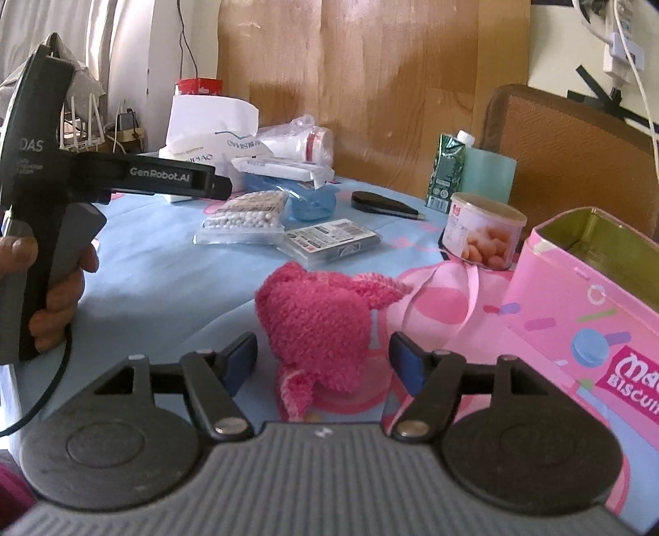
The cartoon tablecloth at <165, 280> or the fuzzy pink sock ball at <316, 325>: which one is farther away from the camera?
Of the two, the cartoon tablecloth at <165, 280> and the fuzzy pink sock ball at <316, 325>, the farther is the cartoon tablecloth.
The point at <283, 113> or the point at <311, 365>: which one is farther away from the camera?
Of the two, the point at <283, 113> and the point at <311, 365>, the farther is the point at <283, 113>.
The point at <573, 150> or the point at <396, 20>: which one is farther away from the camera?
Of the two, the point at <573, 150> and the point at <396, 20>, the farther is the point at <396, 20>.
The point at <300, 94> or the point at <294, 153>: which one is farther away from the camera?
Of the two, the point at <300, 94> and the point at <294, 153>, the farther is the point at <300, 94>.
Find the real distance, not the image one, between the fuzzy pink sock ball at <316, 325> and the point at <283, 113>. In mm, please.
Straight-line distance, the fuzzy pink sock ball at <316, 325> to the point at <283, 113>: 628 mm.
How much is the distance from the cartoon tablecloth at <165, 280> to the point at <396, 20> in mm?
In the real scene, the cartoon tablecloth at <165, 280> and the point at <396, 20> are separated by 541 mm, point to point.
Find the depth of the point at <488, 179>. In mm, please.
The point at <488, 179> lies at roughly 371 mm from the camera.
